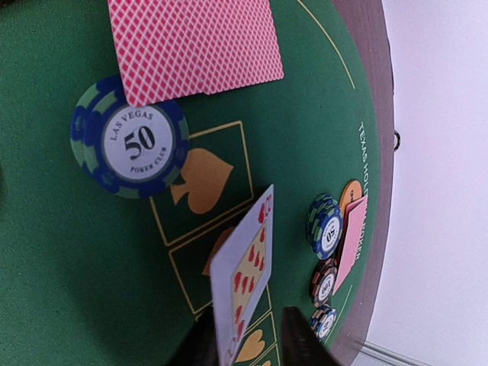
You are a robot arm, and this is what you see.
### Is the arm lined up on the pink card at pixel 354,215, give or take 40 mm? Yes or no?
No.

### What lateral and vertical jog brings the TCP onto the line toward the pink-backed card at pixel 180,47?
Correction is 27 mm left and 98 mm up.

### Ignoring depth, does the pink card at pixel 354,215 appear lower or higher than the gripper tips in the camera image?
In the camera image, the pink card at pixel 354,215 appears higher than the gripper tips.

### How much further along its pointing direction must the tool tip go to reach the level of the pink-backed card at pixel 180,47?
37 mm or so.

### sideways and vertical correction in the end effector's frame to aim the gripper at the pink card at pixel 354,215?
It's 101 mm right and 36 mm down in the gripper's frame.

